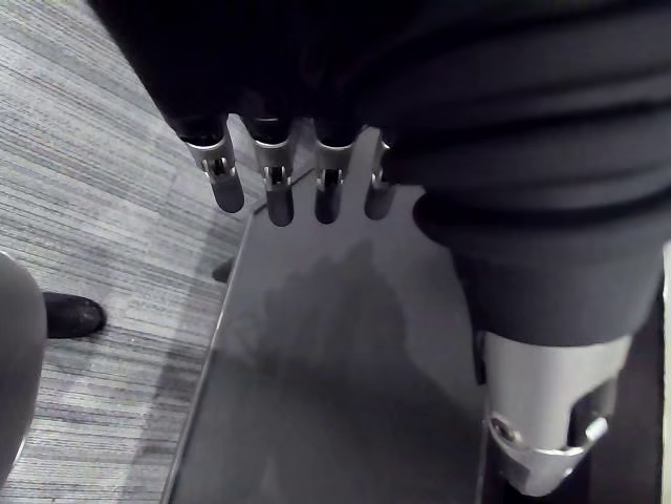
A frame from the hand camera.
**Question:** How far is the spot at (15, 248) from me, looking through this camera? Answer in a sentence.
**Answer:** From the viewpoint of this photo, the spot at (15, 248) is 462 millimetres away.

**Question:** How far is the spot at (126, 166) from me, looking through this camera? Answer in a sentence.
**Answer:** From the viewpoint of this photo, the spot at (126, 166) is 555 millimetres away.

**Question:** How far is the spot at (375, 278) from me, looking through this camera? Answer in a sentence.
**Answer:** From the viewpoint of this photo, the spot at (375, 278) is 188 millimetres away.

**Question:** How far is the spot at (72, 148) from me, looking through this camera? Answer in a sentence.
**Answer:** From the viewpoint of this photo, the spot at (72, 148) is 514 millimetres away.

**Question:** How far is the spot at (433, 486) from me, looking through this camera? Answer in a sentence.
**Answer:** From the viewpoint of this photo, the spot at (433, 486) is 121 millimetres away.

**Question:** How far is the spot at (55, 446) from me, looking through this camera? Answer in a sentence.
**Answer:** From the viewpoint of this photo, the spot at (55, 446) is 467 millimetres away.

